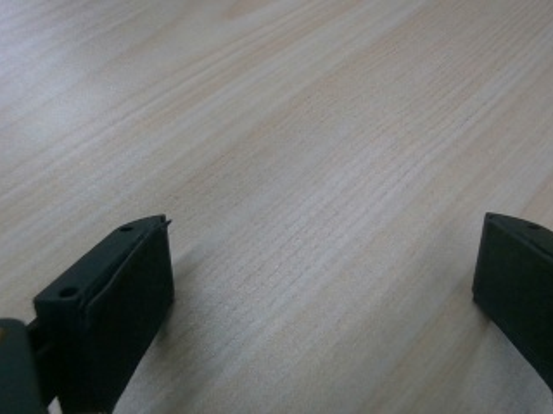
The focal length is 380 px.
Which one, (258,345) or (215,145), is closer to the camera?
(258,345)

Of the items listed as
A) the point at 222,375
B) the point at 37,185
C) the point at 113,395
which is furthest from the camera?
the point at 37,185

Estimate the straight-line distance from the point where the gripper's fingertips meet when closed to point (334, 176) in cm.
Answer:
1.9

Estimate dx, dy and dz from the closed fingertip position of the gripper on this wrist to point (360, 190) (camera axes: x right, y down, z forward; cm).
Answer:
(1.1, -1.3, 0.4)

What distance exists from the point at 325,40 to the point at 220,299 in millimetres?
110

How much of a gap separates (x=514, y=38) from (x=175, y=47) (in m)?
0.14

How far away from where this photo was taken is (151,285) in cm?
7.7

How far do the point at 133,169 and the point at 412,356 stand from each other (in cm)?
9.9

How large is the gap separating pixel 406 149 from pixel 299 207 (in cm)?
4.3

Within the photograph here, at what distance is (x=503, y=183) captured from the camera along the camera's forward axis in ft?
0.38

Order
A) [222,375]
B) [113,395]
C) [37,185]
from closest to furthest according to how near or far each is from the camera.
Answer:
1. [113,395]
2. [222,375]
3. [37,185]

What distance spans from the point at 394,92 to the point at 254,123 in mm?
53

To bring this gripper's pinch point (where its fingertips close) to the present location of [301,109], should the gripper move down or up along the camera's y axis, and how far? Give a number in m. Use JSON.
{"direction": "up", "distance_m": 0.042}

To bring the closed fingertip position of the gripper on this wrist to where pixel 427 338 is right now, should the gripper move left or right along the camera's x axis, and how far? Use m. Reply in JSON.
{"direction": "right", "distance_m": 0.024}

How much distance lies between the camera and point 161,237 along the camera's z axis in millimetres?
83

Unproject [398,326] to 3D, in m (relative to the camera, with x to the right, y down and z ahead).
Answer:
(0.032, 0.032, 0.097)

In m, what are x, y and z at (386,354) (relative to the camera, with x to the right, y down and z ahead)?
(0.028, 0.038, 0.094)

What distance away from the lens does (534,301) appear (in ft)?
0.23

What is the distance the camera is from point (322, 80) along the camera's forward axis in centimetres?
14.1

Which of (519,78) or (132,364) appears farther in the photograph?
(519,78)

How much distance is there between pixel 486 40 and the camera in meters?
0.15

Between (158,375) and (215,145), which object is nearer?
(158,375)

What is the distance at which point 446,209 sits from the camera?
0.11 metres

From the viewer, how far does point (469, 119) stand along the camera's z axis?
0.13 m

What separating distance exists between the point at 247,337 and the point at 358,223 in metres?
0.04

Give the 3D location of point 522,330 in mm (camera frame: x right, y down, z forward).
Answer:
(49, 25, 72)

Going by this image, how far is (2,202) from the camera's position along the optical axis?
0.389ft
